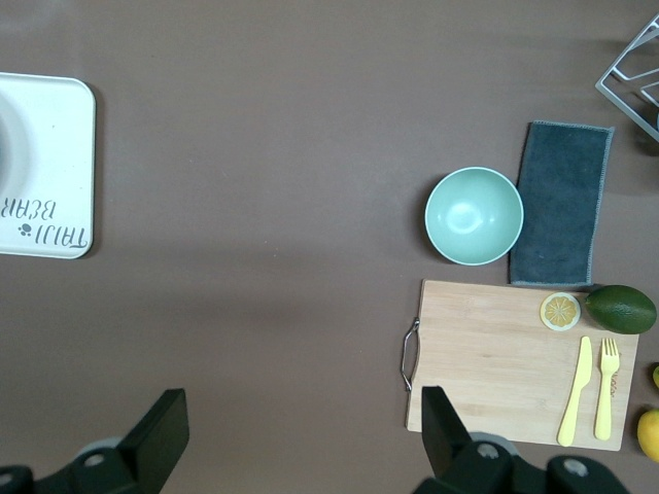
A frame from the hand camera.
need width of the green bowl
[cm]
13.1

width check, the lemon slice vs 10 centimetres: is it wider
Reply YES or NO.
NO

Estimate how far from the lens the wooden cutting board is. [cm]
59.4

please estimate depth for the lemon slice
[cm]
58.2

